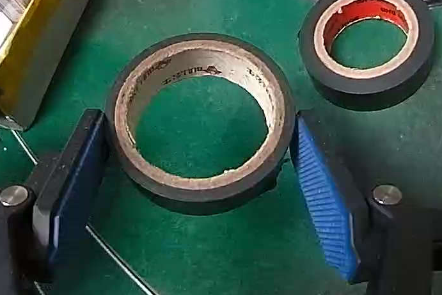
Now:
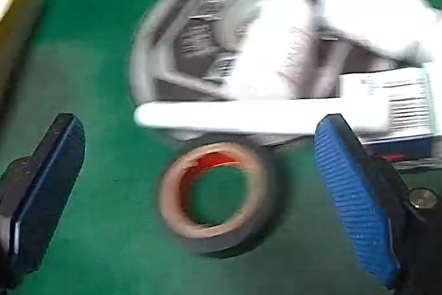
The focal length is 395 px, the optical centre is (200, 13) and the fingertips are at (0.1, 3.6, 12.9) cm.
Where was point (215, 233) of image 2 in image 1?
[371, 75]
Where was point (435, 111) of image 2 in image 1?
out of view
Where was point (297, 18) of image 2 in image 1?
out of view
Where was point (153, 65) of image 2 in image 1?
out of view
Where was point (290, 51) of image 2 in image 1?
out of view
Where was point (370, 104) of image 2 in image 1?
out of view
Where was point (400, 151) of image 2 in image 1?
out of view
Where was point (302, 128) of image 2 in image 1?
out of view
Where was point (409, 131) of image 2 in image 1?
out of view
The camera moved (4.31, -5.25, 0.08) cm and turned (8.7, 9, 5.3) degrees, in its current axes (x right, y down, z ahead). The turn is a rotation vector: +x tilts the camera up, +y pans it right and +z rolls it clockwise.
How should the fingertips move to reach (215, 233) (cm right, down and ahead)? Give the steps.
Match in image 1: (371, 75)
Lens distortion: too large to triangulate
Estimated depth: about 14.9 cm
Right of the camera: about 0.6 cm
Down from the camera: about 9.4 cm
Offset = (right, down, depth) - fingertips = (0.6, 9.4, 14.9) - (0.1, 3.6, 12.9) = (0.5, 5.8, 2.0) cm
Would the fingertips close on that exact spot? no
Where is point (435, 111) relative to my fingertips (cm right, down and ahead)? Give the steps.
Match in image 1: out of view, so can't triangulate
Estimated depth: about 12.9 cm
Right of the camera: about 9.1 cm
Down from the camera: about 3.7 cm
Offset = (right, down, depth) - fingertips = (9.1, 3.7, 12.9) - (0.1, 3.6, 12.9) = (9.0, 0.1, 0.0) cm
Would the fingertips close on that exact spot? no
